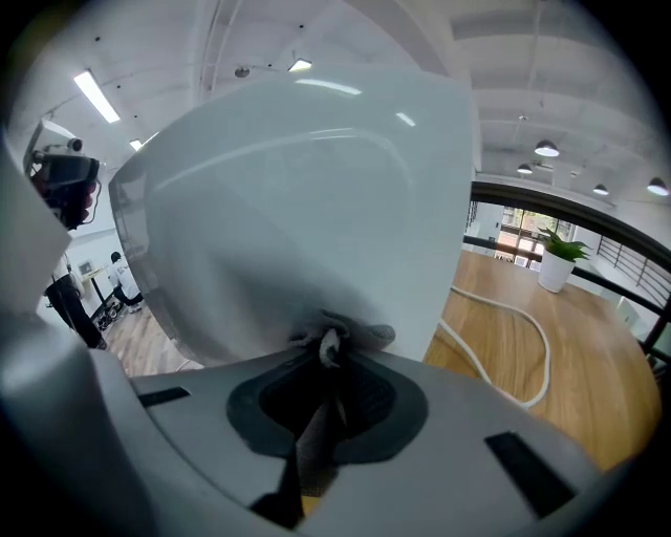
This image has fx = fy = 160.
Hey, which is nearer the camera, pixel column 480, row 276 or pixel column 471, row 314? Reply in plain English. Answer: In the comparison between pixel column 480, row 276 and pixel column 471, row 314, the closer to the camera is pixel column 471, row 314.
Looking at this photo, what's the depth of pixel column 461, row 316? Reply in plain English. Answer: The distance from the camera to pixel column 461, row 316 is 9.2 in.
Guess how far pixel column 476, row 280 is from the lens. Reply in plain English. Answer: In camera coordinates, pixel column 476, row 280 has a depth of 12.8 in.
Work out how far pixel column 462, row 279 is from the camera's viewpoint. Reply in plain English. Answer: The camera depth at pixel column 462, row 279 is 13.3 in.
